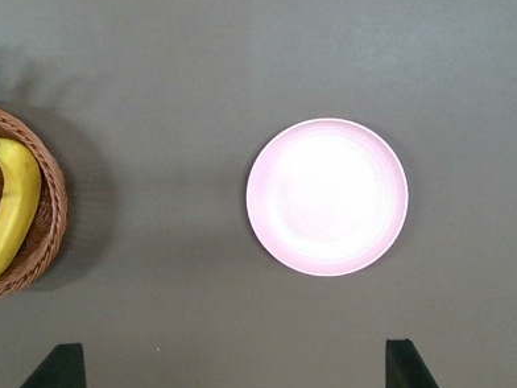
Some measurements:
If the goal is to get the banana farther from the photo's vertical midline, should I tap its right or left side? right
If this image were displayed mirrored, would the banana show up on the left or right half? right
